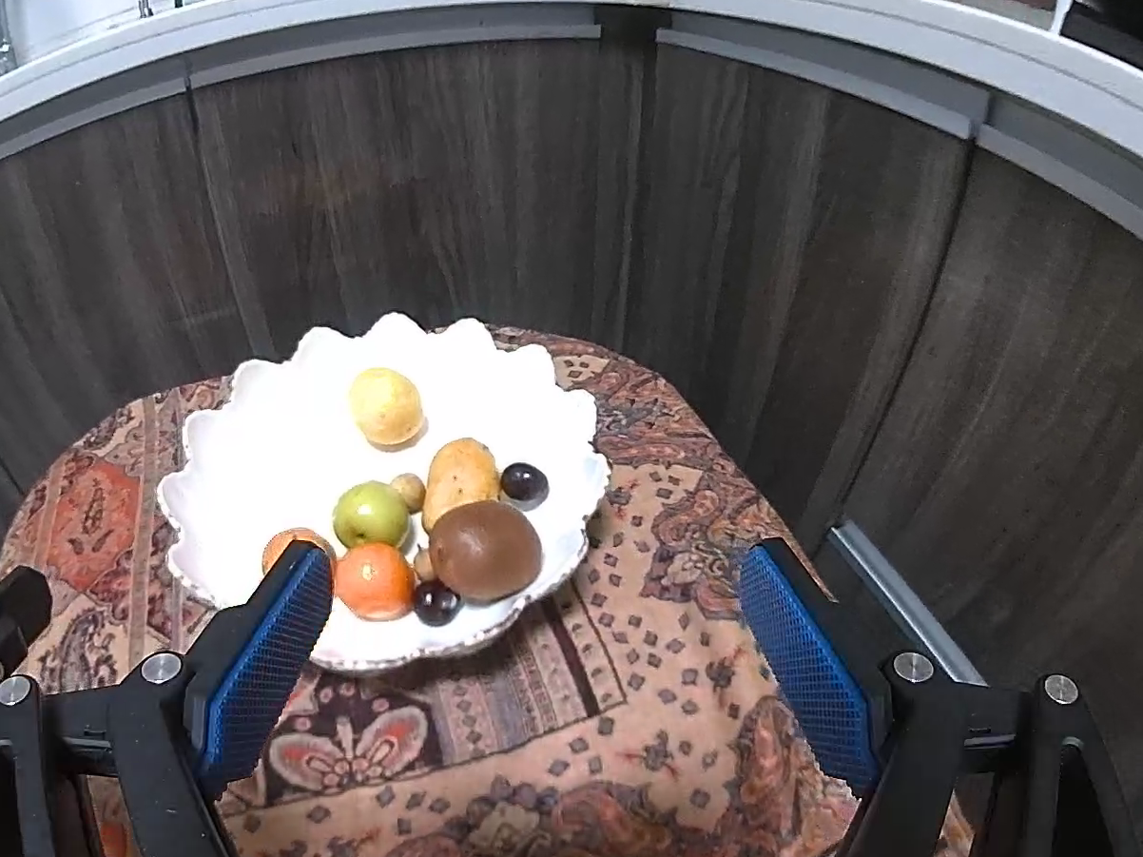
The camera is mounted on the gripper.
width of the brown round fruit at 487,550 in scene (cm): 6
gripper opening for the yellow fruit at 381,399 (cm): 5
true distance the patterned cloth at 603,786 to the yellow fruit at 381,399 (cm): 29
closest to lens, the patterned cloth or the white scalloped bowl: patterned cloth
